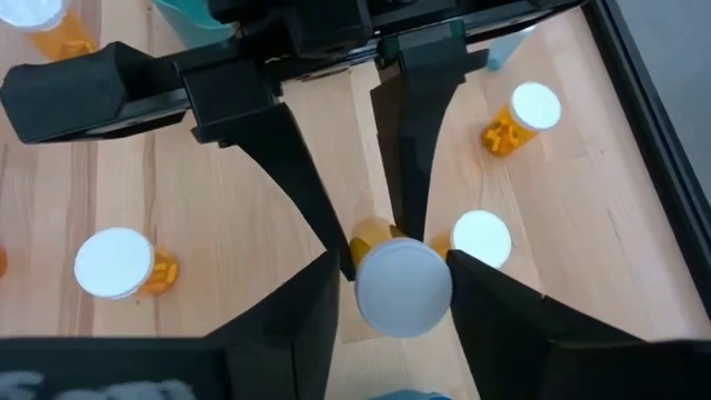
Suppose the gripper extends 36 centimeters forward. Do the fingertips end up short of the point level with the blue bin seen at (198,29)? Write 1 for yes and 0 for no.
0
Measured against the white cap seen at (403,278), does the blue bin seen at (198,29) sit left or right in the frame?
left
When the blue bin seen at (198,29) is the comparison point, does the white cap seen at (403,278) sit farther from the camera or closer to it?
closer
